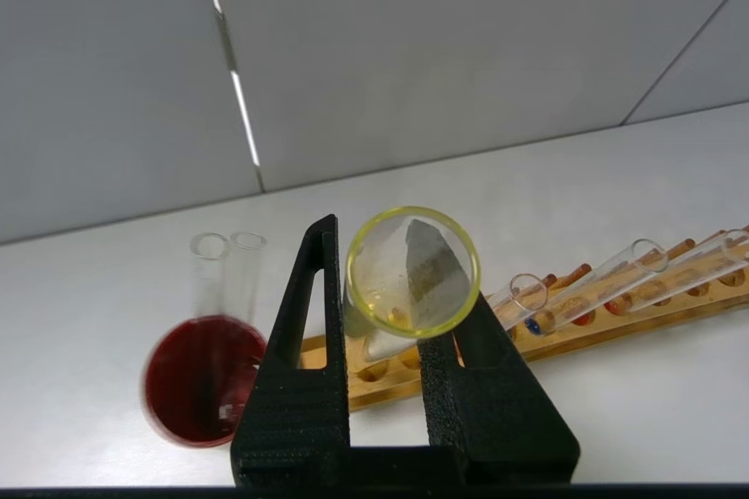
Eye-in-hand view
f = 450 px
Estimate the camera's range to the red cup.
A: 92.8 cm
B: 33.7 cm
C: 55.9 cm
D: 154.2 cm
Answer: B: 33.7 cm
